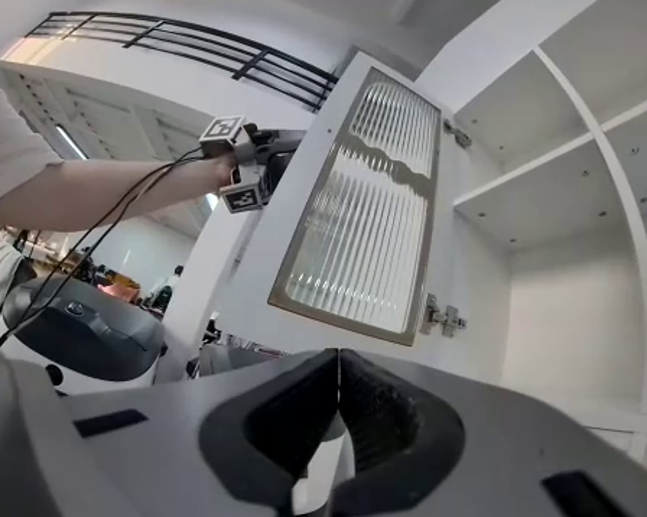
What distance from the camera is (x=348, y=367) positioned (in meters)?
0.099

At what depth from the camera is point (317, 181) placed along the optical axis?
0.985 ft

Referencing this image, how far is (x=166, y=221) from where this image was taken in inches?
159.10

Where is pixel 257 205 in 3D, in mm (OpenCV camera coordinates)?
(-107, -83, 341)

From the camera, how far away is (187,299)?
1158 mm

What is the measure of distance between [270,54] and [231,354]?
107.87 inches

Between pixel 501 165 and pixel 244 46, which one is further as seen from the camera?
pixel 244 46

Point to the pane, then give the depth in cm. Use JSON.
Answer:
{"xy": [361, 210], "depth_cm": 31.3}

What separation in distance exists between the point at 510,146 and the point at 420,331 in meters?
0.601

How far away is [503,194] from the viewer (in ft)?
0.946

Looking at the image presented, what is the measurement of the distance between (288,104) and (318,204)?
175.1 centimetres

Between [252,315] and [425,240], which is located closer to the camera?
[252,315]

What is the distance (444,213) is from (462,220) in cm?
5.6

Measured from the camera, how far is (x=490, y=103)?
14.75 inches

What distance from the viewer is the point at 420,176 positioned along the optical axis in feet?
1.188

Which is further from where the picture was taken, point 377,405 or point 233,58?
point 233,58

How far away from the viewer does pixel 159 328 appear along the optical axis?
815 mm

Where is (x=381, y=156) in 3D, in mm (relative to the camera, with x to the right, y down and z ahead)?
(100, -177, 345)
